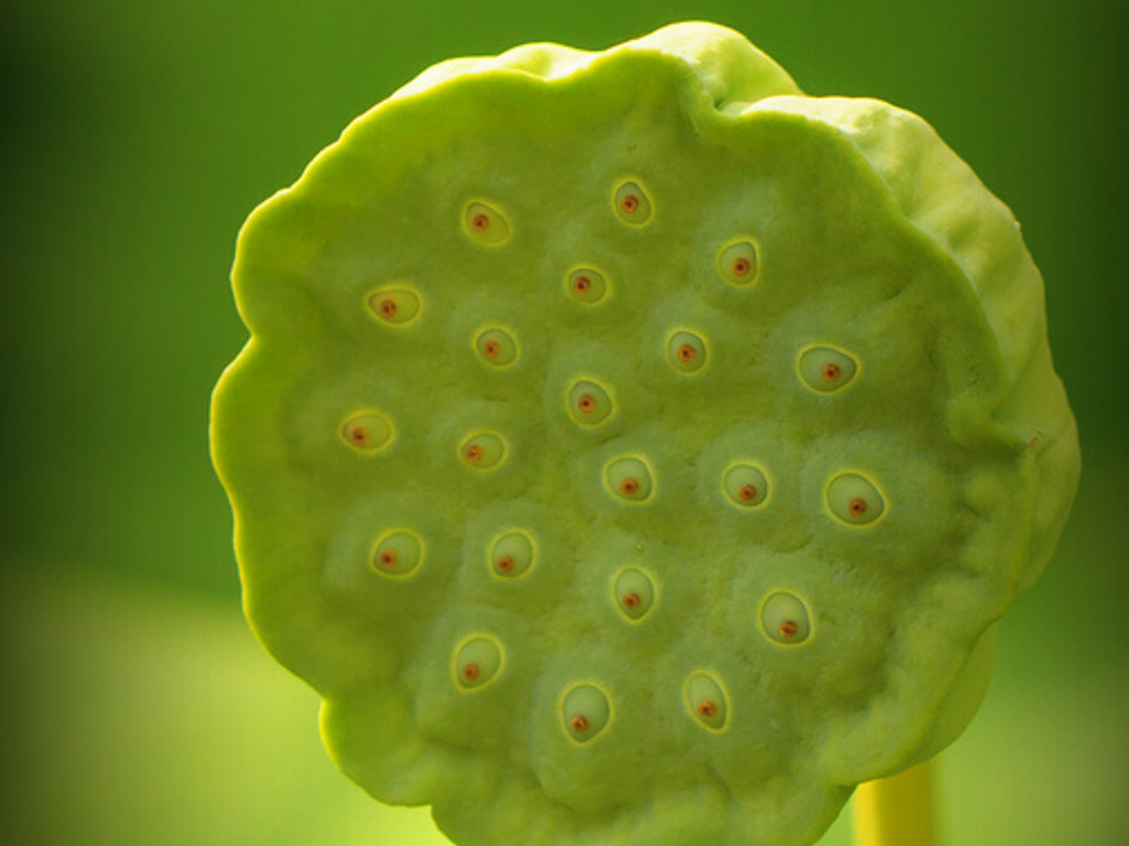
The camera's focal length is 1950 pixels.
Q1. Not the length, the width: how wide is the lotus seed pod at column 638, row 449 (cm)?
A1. 8.9

